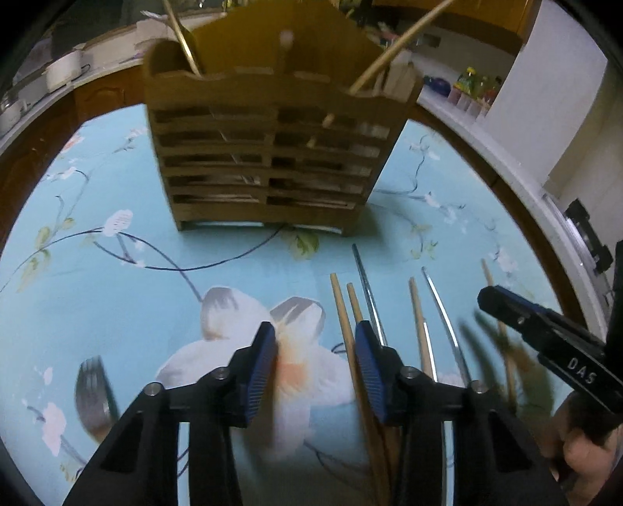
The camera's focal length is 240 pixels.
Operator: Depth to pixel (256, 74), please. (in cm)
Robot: 7.7 cm
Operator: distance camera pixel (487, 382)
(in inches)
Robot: 5.5 in
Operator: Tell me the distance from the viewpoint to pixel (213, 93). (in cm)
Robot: 8.0 cm
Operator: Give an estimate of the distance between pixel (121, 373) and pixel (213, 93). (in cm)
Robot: 15.5 cm
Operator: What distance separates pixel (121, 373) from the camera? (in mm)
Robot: 94 mm
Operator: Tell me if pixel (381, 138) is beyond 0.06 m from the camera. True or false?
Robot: true
